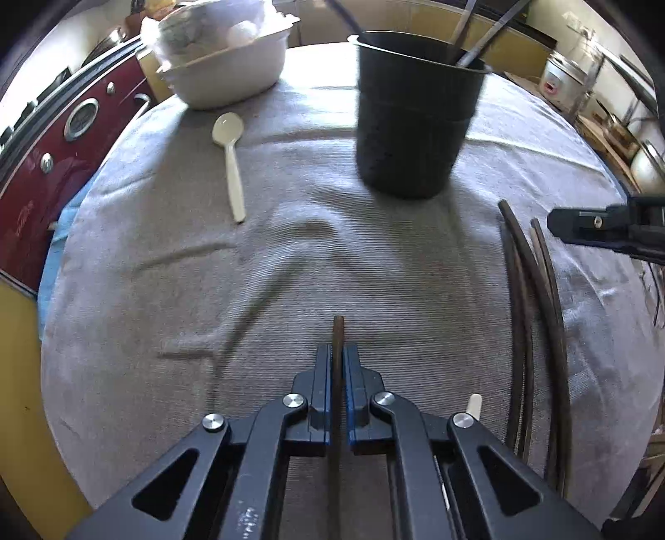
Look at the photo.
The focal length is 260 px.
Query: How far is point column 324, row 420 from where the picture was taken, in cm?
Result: It's roughly 7 centimeters from the lens.
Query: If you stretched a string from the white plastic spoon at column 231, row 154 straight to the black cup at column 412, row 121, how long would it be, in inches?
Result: Roughly 6 inches.
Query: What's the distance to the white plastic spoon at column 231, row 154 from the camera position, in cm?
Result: Approximately 19 centimeters.
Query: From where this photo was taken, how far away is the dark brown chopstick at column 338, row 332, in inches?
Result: It's roughly 5 inches from the lens.
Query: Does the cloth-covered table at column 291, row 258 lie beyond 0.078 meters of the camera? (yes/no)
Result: Yes
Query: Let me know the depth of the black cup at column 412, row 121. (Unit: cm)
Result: About 11 centimeters from the camera.
